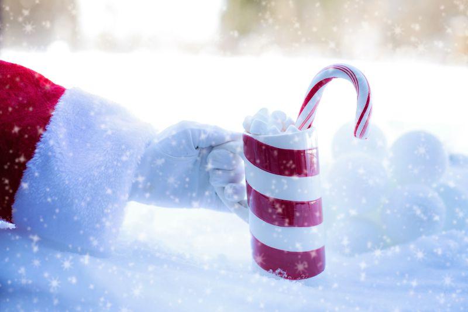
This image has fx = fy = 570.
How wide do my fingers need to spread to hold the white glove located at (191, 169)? ~11.4cm.
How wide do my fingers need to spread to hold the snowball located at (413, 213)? ~7.6cm.
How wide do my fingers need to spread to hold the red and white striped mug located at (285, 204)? ~7.1cm.
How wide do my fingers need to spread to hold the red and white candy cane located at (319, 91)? ~6.6cm.
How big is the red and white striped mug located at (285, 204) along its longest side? ~14.1cm.
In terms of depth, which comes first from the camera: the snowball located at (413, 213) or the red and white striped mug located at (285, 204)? The red and white striped mug.
